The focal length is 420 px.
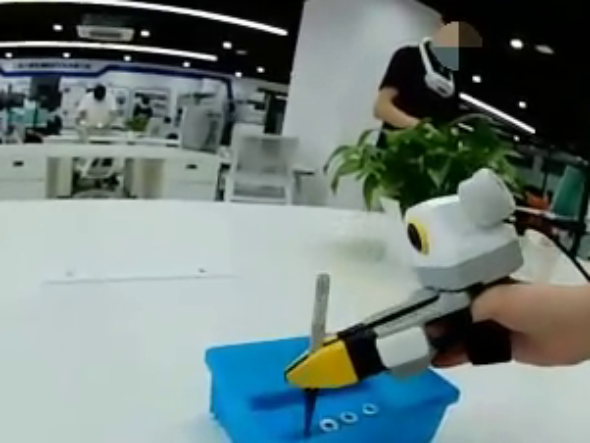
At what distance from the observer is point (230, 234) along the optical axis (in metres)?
0.857

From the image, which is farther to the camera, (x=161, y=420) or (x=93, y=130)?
(x=93, y=130)

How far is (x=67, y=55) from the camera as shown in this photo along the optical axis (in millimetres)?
4749

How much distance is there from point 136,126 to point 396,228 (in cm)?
476.4

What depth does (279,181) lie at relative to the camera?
121.27 inches

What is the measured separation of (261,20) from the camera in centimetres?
472.9

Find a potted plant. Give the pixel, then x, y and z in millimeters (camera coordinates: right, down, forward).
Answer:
(394, 161), at (192, -118, 779)

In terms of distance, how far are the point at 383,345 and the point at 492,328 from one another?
0.082 metres

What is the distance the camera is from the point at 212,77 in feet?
17.485

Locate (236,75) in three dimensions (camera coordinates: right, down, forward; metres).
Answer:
(-0.793, -2.029, 5.419)

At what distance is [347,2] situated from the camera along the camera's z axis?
3.240 meters

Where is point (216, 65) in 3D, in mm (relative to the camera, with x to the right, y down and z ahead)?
(-1058, -2172, 5356)

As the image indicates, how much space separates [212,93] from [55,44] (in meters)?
2.397

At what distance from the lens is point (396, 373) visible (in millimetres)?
251

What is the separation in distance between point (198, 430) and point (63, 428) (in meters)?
0.104

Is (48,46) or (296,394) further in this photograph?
(48,46)

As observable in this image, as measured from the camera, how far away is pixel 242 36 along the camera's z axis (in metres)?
5.188

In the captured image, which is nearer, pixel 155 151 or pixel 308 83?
pixel 155 151
